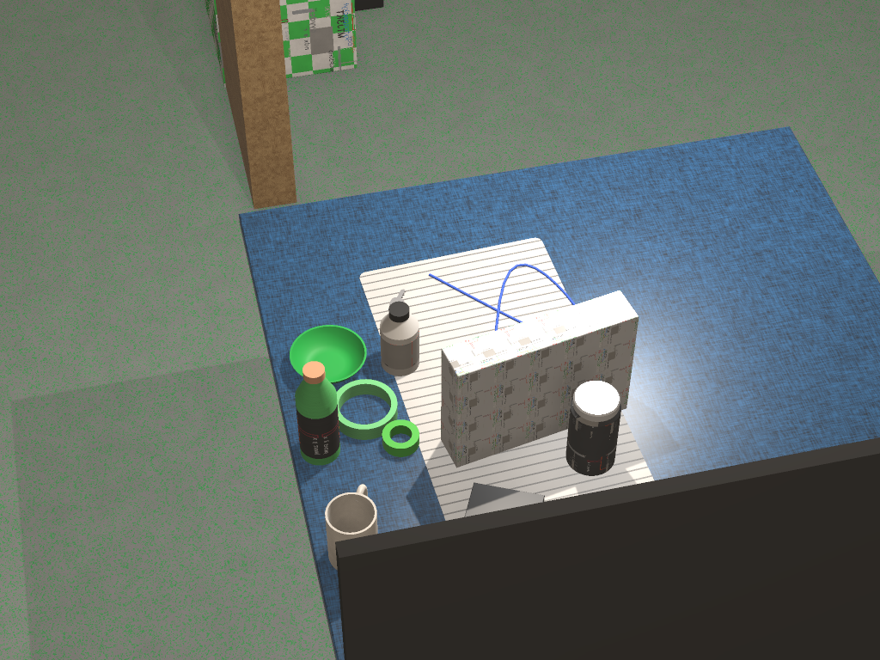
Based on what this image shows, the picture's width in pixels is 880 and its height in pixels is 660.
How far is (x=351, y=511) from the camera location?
2.21 m

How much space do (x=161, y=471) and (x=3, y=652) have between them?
0.50 m

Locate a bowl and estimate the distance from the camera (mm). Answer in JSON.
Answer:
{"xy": [329, 351], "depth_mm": 2463}

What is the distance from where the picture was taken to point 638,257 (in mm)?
2602

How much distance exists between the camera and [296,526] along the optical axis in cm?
331.9

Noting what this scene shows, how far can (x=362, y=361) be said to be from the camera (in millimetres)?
2421

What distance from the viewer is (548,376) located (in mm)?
2258

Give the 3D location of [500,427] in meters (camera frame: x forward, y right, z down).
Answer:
(2.295, 0.084, 0.136)

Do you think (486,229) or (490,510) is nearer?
(490,510)

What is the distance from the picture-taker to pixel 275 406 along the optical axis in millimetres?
3529

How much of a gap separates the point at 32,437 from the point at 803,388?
1.75 meters

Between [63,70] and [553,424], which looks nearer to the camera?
[553,424]

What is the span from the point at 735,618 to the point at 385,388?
0.68 meters

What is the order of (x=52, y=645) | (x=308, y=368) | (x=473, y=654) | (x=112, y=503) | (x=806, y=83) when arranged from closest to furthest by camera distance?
1. (x=473, y=654)
2. (x=308, y=368)
3. (x=52, y=645)
4. (x=112, y=503)
5. (x=806, y=83)

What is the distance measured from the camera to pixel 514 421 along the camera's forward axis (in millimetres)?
2299

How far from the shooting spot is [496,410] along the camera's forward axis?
2.26 m

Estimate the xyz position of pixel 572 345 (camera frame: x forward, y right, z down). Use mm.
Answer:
(2231, 180, 22)

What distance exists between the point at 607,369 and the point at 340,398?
1.271 feet
